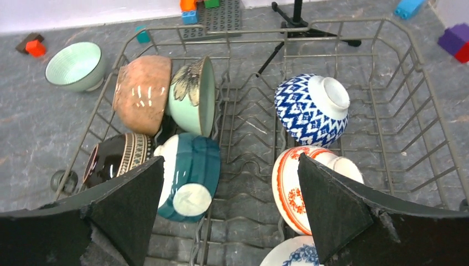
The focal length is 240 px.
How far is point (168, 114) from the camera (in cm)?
34.5
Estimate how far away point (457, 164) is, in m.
0.233
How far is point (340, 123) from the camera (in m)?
0.303
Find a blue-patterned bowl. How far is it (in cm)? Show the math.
Location: (311, 102)
Edge pixels: (274, 105), (347, 114)
Apparent span = √((347 - 274)² + (114 - 105)²) = 74 px
Real span ≈ 9.2 cm
Depth = focal length · real span / apparent span = 240 · 9.2 / 74 = 29.8 cm
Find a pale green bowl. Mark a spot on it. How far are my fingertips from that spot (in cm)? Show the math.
Where the fingertips would meet: at (230, 160), depth ≈ 15.0 cm
Pale green bowl: at (75, 68), depth ≈ 48.7 cm
Forward = object depth - fingertip depth = 48.7 - 15.0 = 33.7 cm
Right of the fingertips ≈ -32.3 cm
Down from the fingertips ≈ -15.0 cm
Distance = √(forward² + right² + down²) = √(33.7² + (-32.3)² + (-15.0)²) = 49.0 cm
